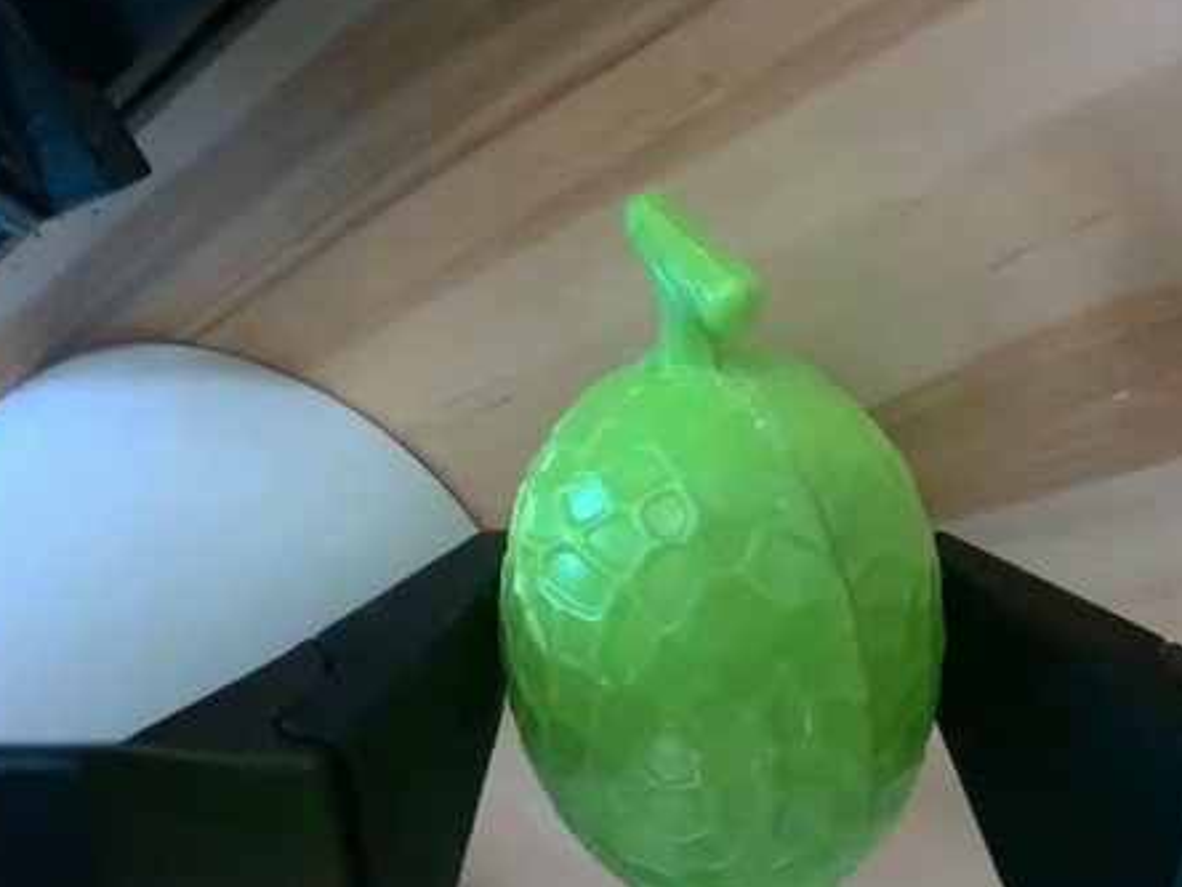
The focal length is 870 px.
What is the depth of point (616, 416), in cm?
8.5
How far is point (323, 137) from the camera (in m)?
0.100
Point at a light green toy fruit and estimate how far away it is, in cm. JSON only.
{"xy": [725, 629], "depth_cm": 7.6}
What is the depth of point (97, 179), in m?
0.082
